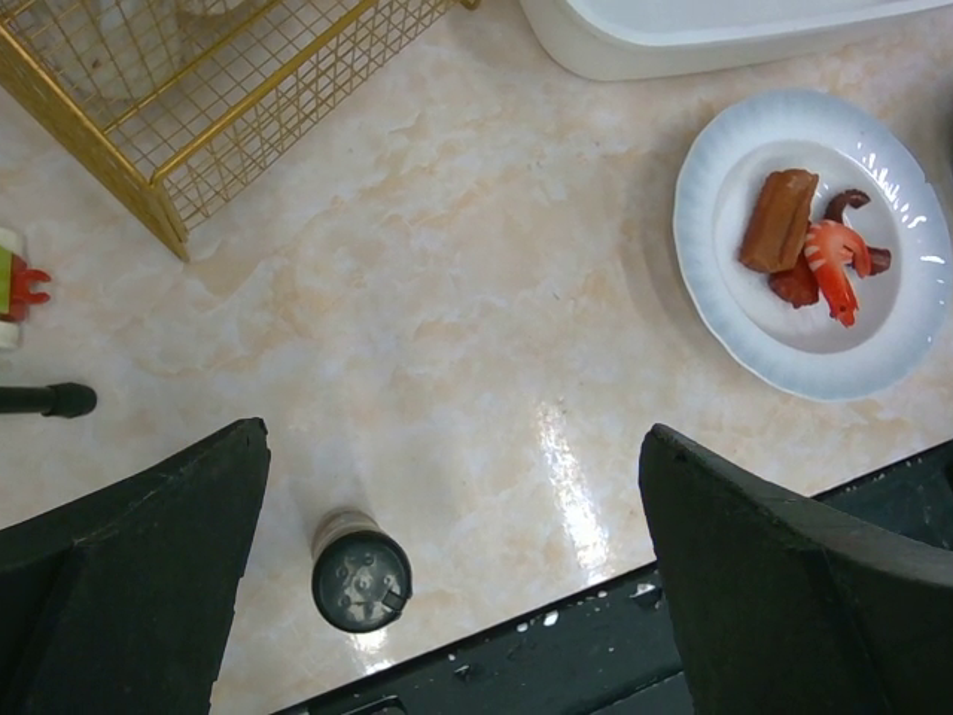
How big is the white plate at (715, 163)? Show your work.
Actual size ≈ 20.7 cm
Edges: (742, 102), (885, 388)
Apparent size = √((885 - 742)² + (388 - 102)²) = 320 px
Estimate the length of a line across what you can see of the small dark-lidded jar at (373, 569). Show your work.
Actual size ≈ 4.1 cm
Edges: (311, 569), (411, 569)
Apparent size = 411 - 311 = 100 px
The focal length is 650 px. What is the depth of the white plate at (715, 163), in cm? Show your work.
Distance from the camera = focal length · actual size / apparent size = 650 · 20.7 / 320 = 42.0 cm
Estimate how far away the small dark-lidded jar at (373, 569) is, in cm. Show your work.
Distance from the camera = focal length · actual size / apparent size = 650 · 4.1 / 100 = 26.6 cm
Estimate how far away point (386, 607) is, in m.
0.264
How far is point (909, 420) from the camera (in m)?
0.459
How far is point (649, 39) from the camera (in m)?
0.359
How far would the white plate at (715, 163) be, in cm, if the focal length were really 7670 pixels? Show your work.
Distance from the camera = focal length · actual size / apparent size = 7670 · 20.7 / 320 = 496.2 cm
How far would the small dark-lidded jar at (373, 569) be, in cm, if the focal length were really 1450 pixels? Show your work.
Distance from the camera = focal length · actual size / apparent size = 1450 · 4.1 / 100 = 59.4 cm
